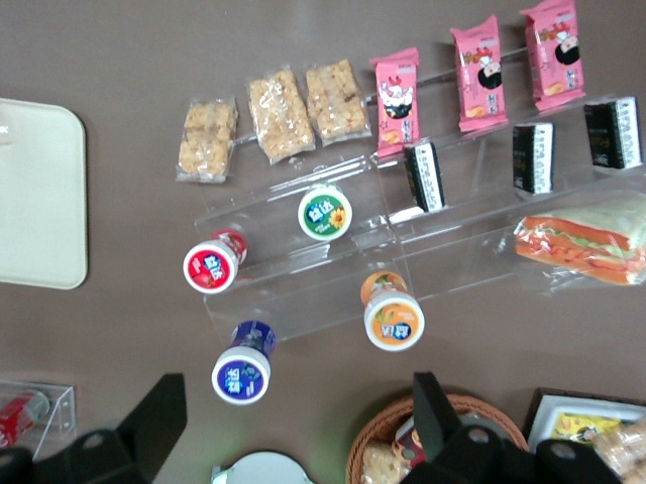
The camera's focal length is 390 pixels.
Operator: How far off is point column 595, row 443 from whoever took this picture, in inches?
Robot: 23.8
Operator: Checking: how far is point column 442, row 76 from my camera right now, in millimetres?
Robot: 519
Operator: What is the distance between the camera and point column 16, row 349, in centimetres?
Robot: 61.6
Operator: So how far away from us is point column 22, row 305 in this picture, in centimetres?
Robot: 59.8
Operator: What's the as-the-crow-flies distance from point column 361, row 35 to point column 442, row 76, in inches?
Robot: 4.7
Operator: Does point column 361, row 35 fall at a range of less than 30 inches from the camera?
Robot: yes
